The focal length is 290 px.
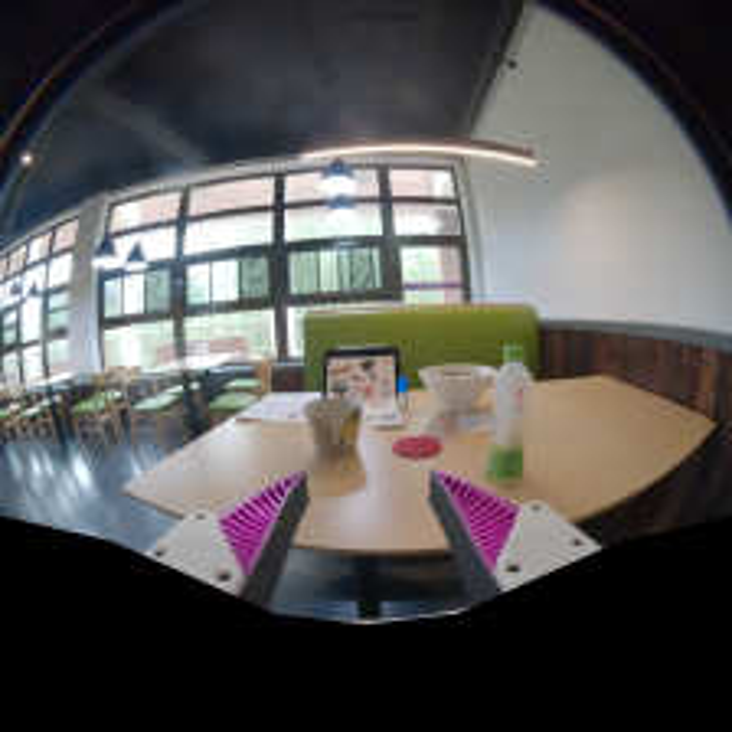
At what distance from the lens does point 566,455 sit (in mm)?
371

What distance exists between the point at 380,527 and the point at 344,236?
3381mm

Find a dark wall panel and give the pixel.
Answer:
(655, 361)

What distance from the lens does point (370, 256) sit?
3250 millimetres

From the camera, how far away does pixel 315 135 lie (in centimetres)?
234.9

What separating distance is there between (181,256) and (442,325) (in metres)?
3.389

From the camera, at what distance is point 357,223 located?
317.3 centimetres

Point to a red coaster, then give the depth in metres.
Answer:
(416, 446), 0.501 metres

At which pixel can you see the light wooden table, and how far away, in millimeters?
(589, 436), 417 millimeters

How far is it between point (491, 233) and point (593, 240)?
1.598 metres

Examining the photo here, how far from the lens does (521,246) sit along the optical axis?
191.9 cm

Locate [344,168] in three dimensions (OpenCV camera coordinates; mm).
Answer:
(-166, -1517, 1824)

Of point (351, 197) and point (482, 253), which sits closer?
point (482, 253)

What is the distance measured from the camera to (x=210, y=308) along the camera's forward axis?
10.412 feet

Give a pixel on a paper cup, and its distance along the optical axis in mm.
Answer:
(334, 423), 462 mm

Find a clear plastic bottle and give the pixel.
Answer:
(511, 413)

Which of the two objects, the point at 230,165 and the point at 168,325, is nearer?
the point at 230,165

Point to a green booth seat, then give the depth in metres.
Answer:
(419, 331), 1.447 metres

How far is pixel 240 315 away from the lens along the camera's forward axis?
10.639ft

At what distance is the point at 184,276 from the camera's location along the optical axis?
9.833 feet

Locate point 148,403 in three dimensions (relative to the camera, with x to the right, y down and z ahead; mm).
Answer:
(-1952, 347, 1990)

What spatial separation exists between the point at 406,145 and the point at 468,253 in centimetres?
236.1
